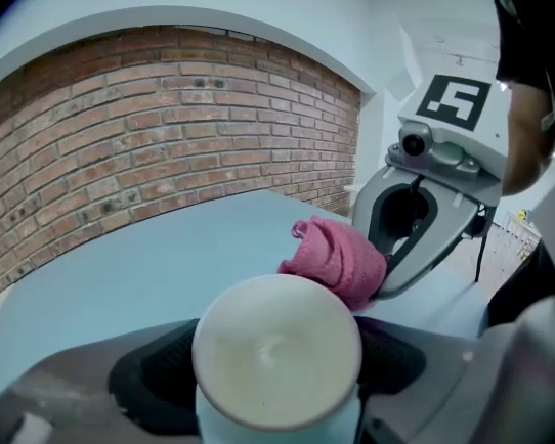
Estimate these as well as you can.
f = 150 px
<question>I want to know how far the cloth near (x=336, y=261) is from the camera. Measure in meters.</question>
<answer>About 0.079 m</answer>
<question>How far away from the viewer does pixel (x=295, y=289) sit, in meters?</question>
<answer>About 0.089 m</answer>
<question>How far is pixel (x=406, y=311) from me, looking through this camera, in meters?</question>
<answer>About 0.147 m</answer>
<question>Is it pixel (x=171, y=311) or pixel (x=346, y=144) that's closer to the camera?</question>
<answer>Pixel (x=171, y=311)</answer>
<question>How much extra distance from the camera does pixel (x=176, y=226) have compared with pixel (x=396, y=308), in meters?</question>
<answer>About 0.224 m</answer>
<question>Tell me the distance from the camera to pixel (x=316, y=309). Measure in meters.</question>
<answer>About 0.081 m</answer>
